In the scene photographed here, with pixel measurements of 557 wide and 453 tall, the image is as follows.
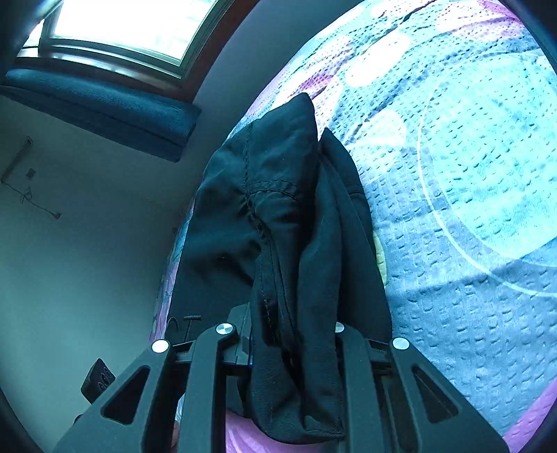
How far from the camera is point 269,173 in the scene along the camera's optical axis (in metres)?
0.131

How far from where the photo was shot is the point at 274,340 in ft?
0.271

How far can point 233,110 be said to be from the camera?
2.407 ft

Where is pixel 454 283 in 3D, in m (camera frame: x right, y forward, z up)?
(0.084, 0.078, -0.024)

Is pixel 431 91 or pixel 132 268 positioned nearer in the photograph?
pixel 431 91

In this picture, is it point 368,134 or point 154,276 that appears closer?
point 368,134

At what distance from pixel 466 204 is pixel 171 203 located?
1.483 metres

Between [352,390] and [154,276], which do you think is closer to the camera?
[352,390]

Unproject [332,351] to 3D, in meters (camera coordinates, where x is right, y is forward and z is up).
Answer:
(0.018, 0.069, -0.043)

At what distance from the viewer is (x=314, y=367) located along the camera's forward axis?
6.6 cm

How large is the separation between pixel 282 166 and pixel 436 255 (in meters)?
0.103

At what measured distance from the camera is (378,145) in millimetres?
153

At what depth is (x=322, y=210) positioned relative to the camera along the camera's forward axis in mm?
114

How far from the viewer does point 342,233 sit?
0.381 feet

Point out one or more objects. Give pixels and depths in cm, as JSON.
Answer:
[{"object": "bunched black cloth", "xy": [292, 264], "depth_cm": 10.1}]

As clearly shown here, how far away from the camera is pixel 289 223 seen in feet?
0.366

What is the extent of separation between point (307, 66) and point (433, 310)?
0.399 meters

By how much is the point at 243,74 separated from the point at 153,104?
369 millimetres
